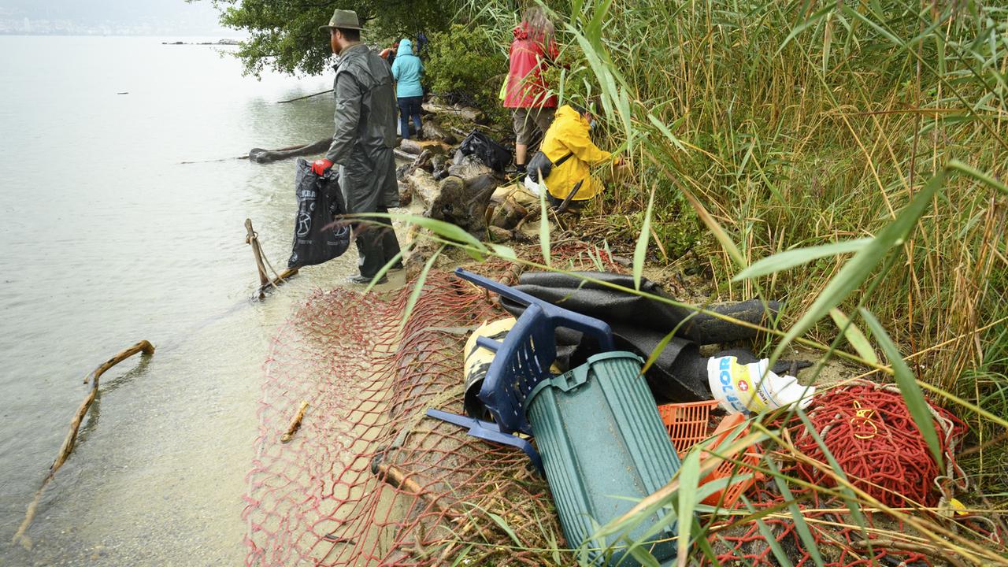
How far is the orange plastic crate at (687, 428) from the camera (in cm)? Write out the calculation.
Edge pixels: (657, 406), (717, 406)
Real size ≈ 23.8 cm
Size in the image = 717 − 657 = 60 px
Focal length ≈ 600 px
Depth = focal length × real size / size in the image = 600 × 23.8 / 60 = 238.0 cm
